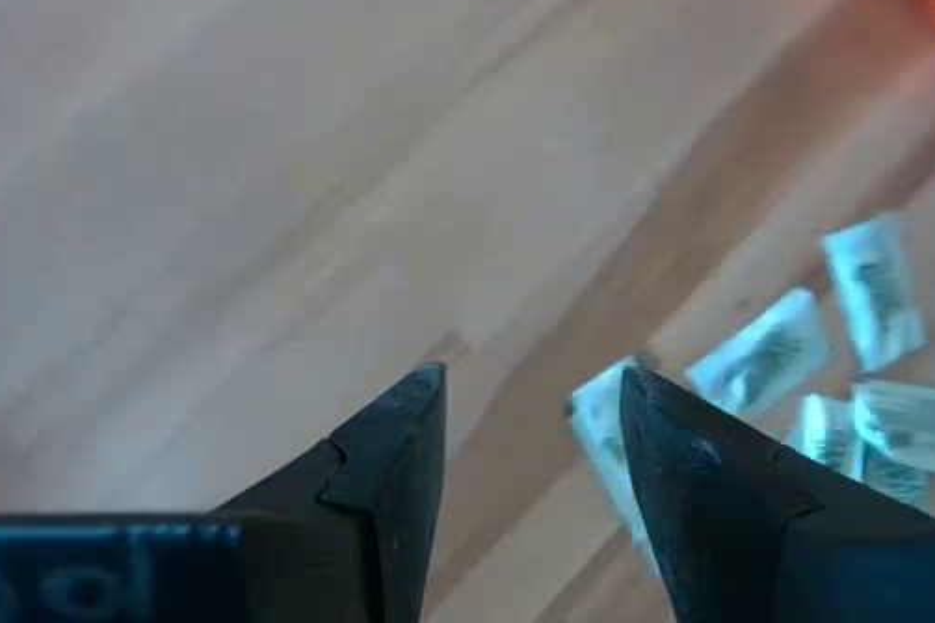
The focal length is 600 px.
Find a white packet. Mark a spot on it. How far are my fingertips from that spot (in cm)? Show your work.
Where the fingertips would meet: at (543, 400), depth ≈ 11.0 cm
White packet: at (865, 253), depth ≈ 24.9 cm
Forward = object depth - fingertip depth = 24.9 - 11.0 = 13.9 cm
Right of the fingertips ≈ 14.7 cm
Down from the fingertips ≈ -3.6 cm
Straight-line distance = sqrt(forward^2 + right^2 + down^2) = sqrt(13.9^2 + 14.7^2 + (-3.6)^2) = 20.5 cm
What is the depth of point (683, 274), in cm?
22.9
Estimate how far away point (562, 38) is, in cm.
21.2
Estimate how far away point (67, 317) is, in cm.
17.5
